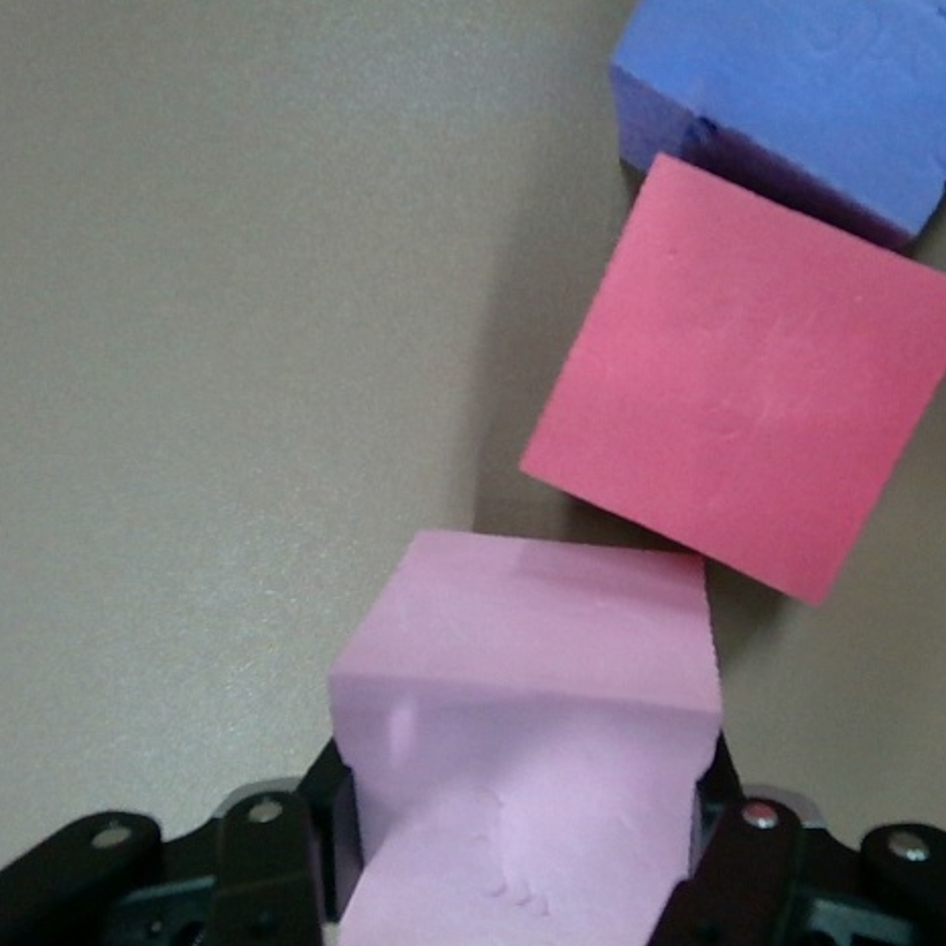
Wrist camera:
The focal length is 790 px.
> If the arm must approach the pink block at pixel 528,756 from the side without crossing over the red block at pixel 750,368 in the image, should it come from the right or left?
Left
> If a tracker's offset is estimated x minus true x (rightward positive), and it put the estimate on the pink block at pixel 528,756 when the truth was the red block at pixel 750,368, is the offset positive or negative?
Negative
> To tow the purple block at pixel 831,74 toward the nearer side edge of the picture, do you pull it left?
No
